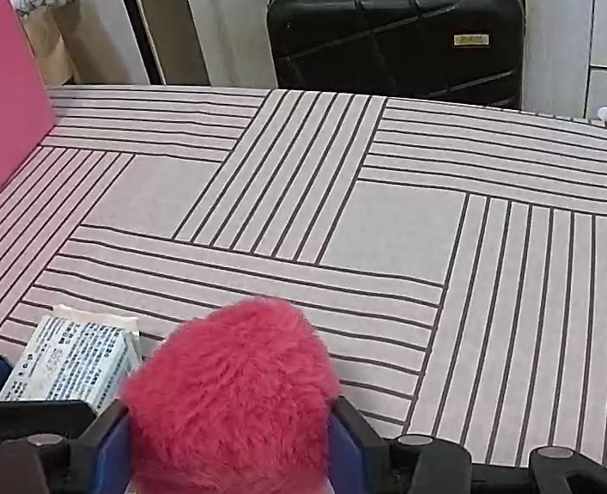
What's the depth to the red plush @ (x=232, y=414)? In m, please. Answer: 0.132 m.
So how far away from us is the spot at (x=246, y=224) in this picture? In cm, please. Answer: 29.0 cm.
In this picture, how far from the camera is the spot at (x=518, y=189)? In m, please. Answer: 0.288 m.
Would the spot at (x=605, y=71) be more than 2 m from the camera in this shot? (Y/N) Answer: N.
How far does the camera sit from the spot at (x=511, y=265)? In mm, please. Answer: 253 mm.
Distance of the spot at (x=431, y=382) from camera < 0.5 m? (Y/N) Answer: Y.
